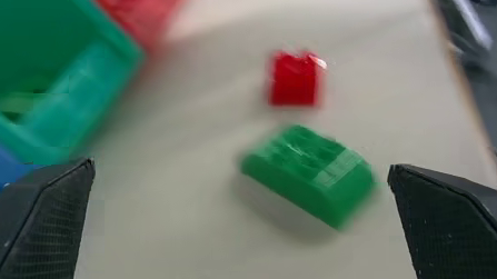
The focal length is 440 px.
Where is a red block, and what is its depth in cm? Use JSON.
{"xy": [296, 75], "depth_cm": 26.2}
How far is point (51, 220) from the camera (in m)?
0.07
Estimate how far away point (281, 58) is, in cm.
27.2
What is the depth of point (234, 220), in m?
0.21
